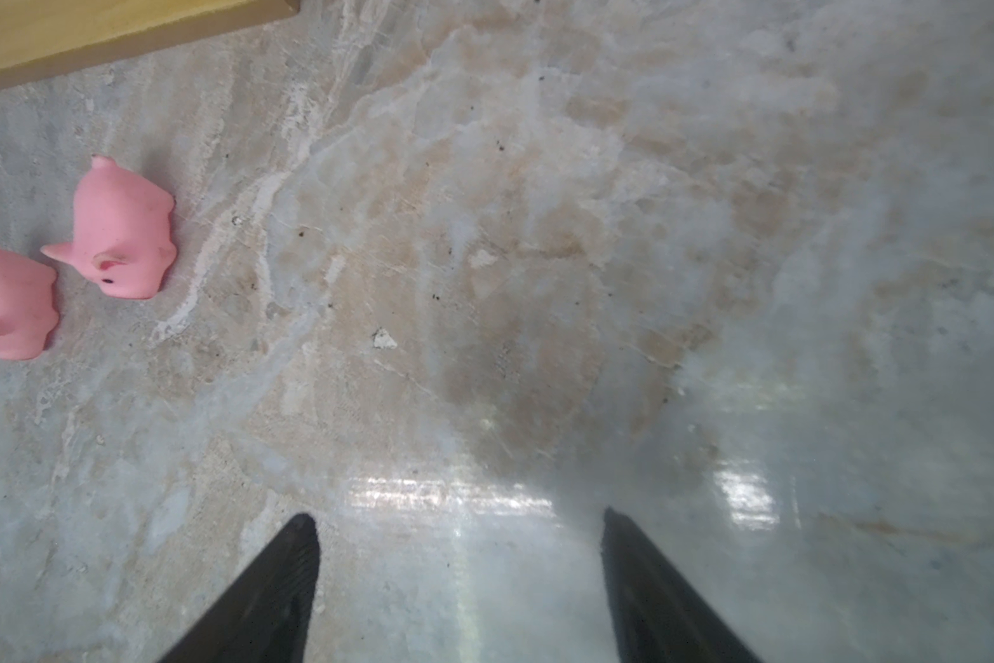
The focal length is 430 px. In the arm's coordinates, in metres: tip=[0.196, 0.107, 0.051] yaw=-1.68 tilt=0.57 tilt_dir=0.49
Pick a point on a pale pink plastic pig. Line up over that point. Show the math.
Pale pink plastic pig: at (121, 250)
Going straight down, the gripper lands at: (501, 467)
Offset right in the picture ~ -0.135 m
Offset up in the picture ~ 0.066 m
Picture right, in the arm's axes = (cos(yaw), sin(yaw)) = (cos(-1.68), sin(-1.68)) = (-0.109, -0.994)
Picture up, in the arm's axes = (-sin(yaw), cos(yaw)) = (0.994, -0.109)
Move = offset right * picture right + offset up * picture up = -0.135 * (-0.109, -0.994) + 0.066 * (0.994, -0.109) = (0.080, 0.127) m
Target = tip + move = (0.196, 0.107) + (0.080, 0.127) = (0.276, 0.234) m
Length of the move = sqrt(0.080**2 + 0.127**2) = 0.150 m
Already lined up (within 0.02 m)? 0.150 >= 0.02, so no
